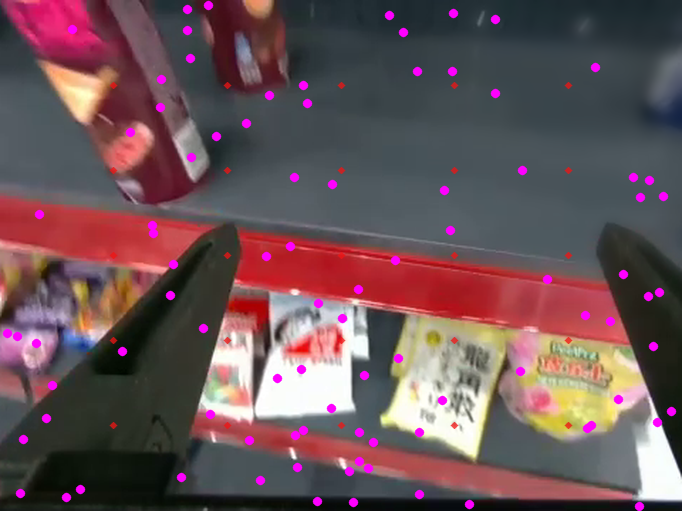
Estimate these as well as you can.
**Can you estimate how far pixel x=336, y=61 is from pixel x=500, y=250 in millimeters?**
274mm.

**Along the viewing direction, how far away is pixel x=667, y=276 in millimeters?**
97mm.

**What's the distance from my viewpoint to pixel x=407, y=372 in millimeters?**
660mm.

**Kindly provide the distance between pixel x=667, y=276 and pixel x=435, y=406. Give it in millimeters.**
571mm.

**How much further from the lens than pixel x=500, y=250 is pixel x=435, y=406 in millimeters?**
348mm.

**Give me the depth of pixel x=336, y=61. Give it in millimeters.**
454mm.

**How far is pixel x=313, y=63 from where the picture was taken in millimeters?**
456mm.

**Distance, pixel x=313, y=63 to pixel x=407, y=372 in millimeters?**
425mm.

